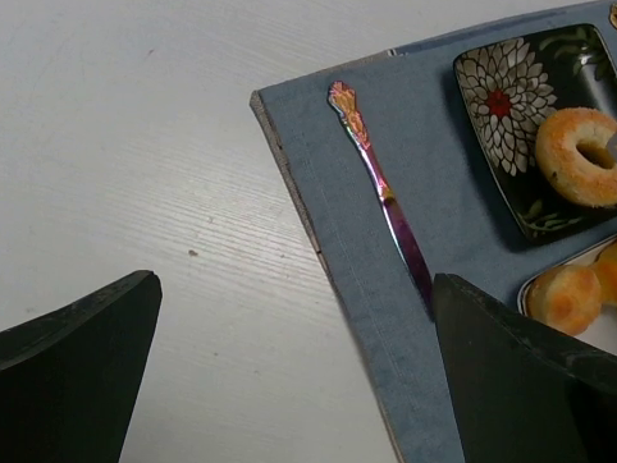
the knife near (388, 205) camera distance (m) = 0.440
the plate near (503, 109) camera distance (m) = 0.482
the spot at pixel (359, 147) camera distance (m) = 0.442
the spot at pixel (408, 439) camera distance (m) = 0.405
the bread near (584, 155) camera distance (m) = 0.453
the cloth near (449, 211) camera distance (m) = 0.455
